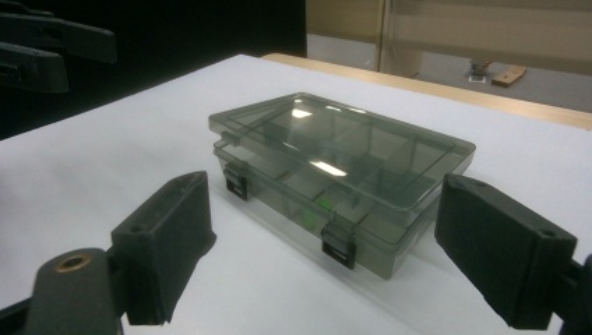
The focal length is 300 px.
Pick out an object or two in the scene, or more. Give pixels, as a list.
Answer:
- box [341, 168]

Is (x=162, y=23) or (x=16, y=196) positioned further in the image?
(x=162, y=23)

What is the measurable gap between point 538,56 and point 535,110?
4.035 feet

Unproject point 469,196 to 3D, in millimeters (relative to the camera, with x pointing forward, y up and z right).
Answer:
(73, -7, 42)

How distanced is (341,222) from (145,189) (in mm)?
214

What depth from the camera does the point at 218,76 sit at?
559 millimetres

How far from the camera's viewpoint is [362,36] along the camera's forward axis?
1803 mm

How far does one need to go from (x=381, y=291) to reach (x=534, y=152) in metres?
0.240

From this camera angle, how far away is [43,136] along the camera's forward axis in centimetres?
41.4

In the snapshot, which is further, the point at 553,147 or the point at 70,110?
the point at 70,110

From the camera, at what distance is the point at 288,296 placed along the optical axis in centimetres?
20.8

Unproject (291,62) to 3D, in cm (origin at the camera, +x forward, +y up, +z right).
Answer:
(66.5, 23.4, -0.8)

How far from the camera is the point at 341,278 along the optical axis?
0.215m

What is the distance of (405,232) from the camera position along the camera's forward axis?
191 millimetres

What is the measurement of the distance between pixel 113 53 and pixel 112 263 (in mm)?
249

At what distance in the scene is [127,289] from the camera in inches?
2.49

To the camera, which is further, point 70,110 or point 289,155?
point 70,110

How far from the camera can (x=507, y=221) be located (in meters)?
0.063
